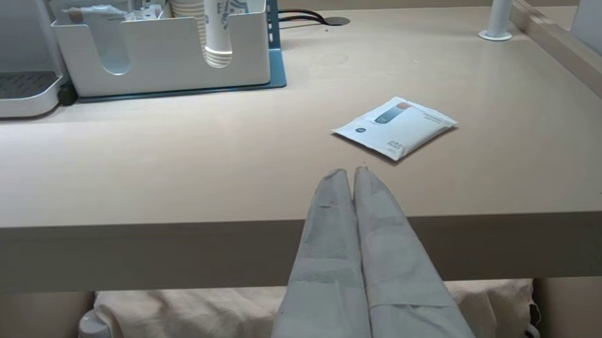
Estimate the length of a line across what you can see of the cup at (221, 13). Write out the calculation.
Actual size ≈ 5.7 cm
Opposite edges: (205, 15), (247, 12)
Size in pixels = sqrt((247 - 205)^2 + (15 - 12)^2) = 42 px
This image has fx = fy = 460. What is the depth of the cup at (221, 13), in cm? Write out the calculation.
Distance = focal length * actual size / size in pixels = 460 * 5.7 / 42 = 62.4 cm
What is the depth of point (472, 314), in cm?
71.6
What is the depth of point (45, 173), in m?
0.506
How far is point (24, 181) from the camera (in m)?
0.495
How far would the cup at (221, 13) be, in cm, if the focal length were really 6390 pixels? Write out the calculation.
Distance = focal length * actual size / size in pixels = 6390 * 5.7 / 42 = 867.2 cm
